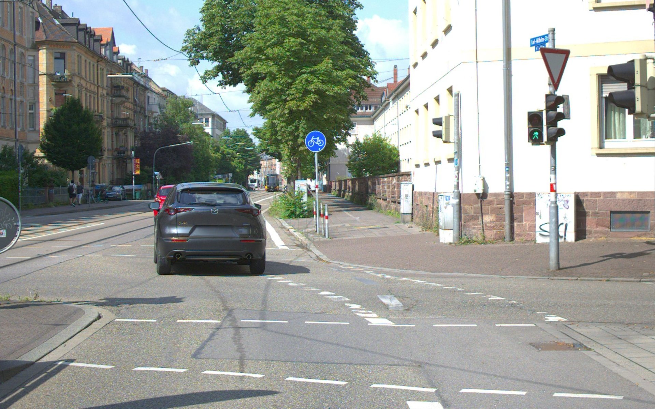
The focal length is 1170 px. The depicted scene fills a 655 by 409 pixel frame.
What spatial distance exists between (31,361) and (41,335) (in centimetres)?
158

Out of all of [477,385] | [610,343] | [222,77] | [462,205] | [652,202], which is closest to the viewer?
[477,385]

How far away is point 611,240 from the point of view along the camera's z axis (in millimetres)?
23935

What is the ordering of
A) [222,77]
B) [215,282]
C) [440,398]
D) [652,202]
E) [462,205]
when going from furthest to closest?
[222,77] > [462,205] > [652,202] > [215,282] > [440,398]

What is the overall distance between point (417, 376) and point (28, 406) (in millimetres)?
3280

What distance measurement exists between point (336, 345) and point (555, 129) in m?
9.70

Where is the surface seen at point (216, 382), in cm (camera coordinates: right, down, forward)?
(-83, 139, 899)

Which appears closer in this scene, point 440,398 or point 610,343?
point 440,398

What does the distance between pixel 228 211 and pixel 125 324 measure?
19.2 feet

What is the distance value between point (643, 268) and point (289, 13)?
116 feet

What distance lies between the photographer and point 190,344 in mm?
11203

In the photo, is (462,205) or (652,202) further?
(462,205)

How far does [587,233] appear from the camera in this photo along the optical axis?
2418 centimetres

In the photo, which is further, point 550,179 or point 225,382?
point 550,179

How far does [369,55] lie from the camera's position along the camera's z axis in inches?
2668

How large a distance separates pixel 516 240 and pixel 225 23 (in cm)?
4008

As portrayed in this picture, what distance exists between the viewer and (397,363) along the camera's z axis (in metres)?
10.4

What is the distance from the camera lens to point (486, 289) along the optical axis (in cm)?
1697

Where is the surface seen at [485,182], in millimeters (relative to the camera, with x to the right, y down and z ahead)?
(3397, -369, 24812)

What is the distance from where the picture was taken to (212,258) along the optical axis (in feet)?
60.2

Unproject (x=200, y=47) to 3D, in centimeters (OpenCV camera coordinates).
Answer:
(-665, -810, 6240)

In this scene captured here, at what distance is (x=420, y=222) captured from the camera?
33730 millimetres

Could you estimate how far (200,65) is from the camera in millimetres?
62682
